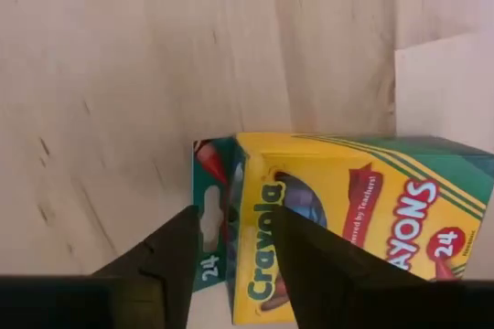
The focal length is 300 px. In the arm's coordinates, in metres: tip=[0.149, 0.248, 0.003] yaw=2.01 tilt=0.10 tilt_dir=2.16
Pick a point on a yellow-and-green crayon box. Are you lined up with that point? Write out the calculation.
Yellow-and-green crayon box: at (394, 191)
Going straight down, the gripper lands at: (242, 216)
Gap right in the image ≈ 0.050 m
Gap up in the image ≈ 0.013 m
Image right, in the arm's axes = (cos(yaw), sin(yaw)) = (cos(2.01), sin(2.01)) = (-0.425, 0.905)
Image up, in the arm's axes = (-sin(yaw), cos(yaw)) = (-0.905, -0.425)
Move = gap right × image right + gap up × image up = 0.050 × (-0.425, 0.905) + 0.013 × (-0.905, -0.425) = (-0.033, 0.040) m
New position = tip + move = (0.149, 0.248) + (-0.033, 0.040) = (0.116, 0.288) m
Length of the move = √((-0.033)² + 0.040²) = 0.052 m
Lined up (within 0.02 m)? 0.052 ≥ 0.02, so no
